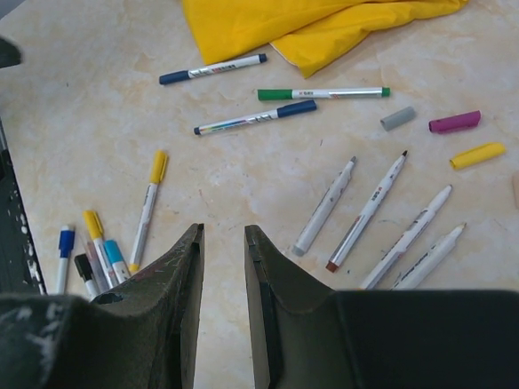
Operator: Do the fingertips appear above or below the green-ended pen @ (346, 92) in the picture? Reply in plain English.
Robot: In the picture, the fingertips are below the green-ended pen @ (346, 92).
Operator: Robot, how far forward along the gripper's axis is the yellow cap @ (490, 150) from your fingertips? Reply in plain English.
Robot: In the pointing direction, the distance still to close between the jaws and the yellow cap @ (490, 150) is 135mm.
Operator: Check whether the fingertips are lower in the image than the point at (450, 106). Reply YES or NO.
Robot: YES.
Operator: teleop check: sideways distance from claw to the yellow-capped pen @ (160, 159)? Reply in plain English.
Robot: The horizontal offset in the image from the tool tip to the yellow-capped pen @ (160, 159) is 83mm left.
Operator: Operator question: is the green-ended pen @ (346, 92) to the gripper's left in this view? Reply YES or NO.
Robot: NO
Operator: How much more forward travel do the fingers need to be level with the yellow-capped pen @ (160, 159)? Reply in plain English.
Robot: The along-axis distance from the fingertips to the yellow-capped pen @ (160, 159) works out to 207mm.
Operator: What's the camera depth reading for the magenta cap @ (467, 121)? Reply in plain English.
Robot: The distance from the camera to the magenta cap @ (467, 121) is 315mm.
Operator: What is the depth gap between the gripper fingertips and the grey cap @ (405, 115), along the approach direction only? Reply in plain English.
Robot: The axial distance from the jaws to the grey cap @ (405, 115) is 188mm.
